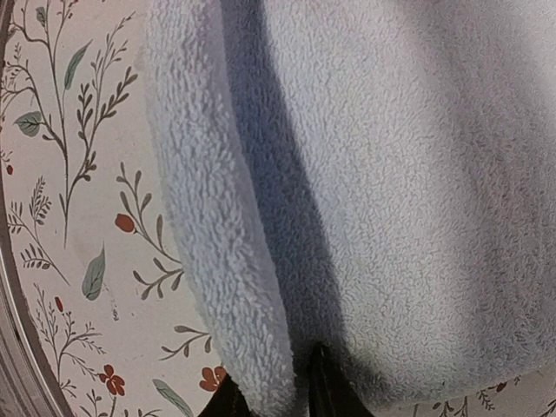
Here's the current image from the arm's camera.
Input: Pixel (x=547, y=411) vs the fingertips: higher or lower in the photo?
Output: lower
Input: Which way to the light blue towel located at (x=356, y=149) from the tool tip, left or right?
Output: right
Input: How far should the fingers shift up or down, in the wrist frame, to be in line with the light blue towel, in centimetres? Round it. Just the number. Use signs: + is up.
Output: 7
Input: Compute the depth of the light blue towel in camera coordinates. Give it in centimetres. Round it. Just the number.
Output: 9
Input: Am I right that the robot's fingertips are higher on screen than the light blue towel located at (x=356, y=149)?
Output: no
